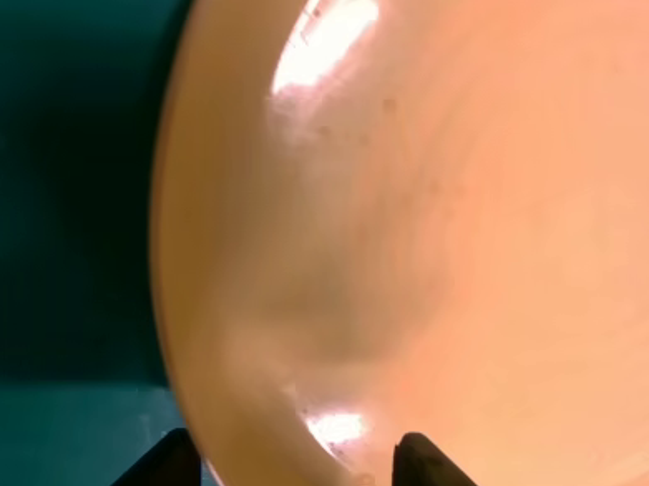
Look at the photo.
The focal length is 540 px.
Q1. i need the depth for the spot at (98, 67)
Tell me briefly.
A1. It's 9.1 centimeters away.

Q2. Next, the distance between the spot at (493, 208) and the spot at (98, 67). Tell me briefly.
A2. Looks like 7.9 centimeters.

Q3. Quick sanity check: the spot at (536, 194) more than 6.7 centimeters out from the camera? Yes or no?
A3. Yes

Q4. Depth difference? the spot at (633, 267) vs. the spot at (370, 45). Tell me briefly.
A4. Close to 2.6 centimeters.

